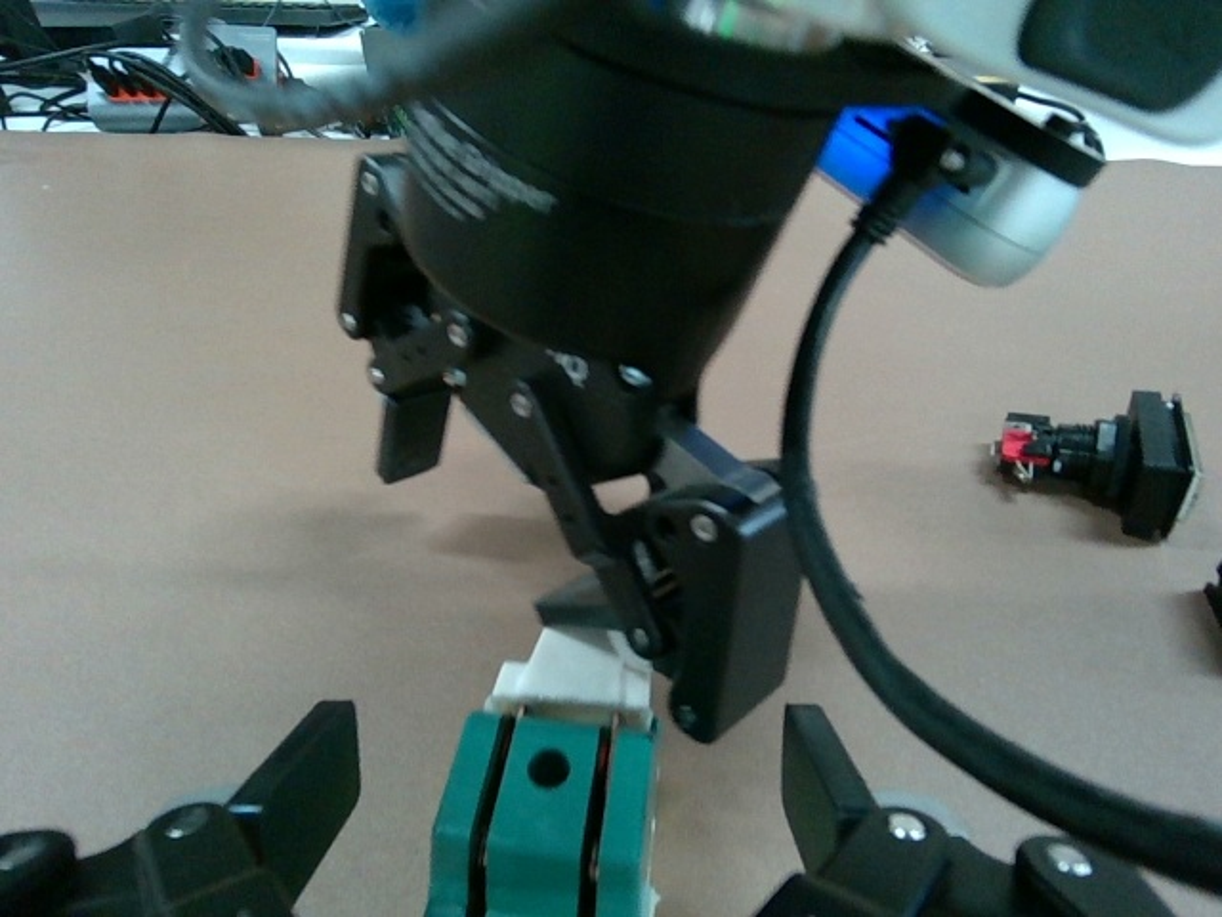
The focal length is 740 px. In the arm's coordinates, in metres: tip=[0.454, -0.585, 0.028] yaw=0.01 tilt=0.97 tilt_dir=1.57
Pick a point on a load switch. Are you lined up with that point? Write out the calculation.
Load switch: pixel (550, 824)
Where the gripper would land, going straight down: (570, 746)
Gap right in the image ≈ -0.002 m
Gap up in the image ≈ -0.021 m
Image right, in the arm's axes = (cos(yaw), sin(yaw)) = (cos(0.01), sin(0.01)) = (1.000, 0.010)
Image up, in the arm's axes = (-sin(yaw), cos(yaw)) = (-0.010, 1.000)
Move = gap right × image right + gap up × image up = -0.002 × (1.000, 0.010) + (-0.021) × (-0.010, 1.000) = (-0.002, -0.021) m
Goal = tip + move = (0.454, -0.585) + (-0.002, -0.021) = (0.452, -0.606) m
Length of the move = √((-0.002)² + (-0.021)²) = 0.021 m
Lined up (within 0.02 m)? 0.021 ≥ 0.02, so no
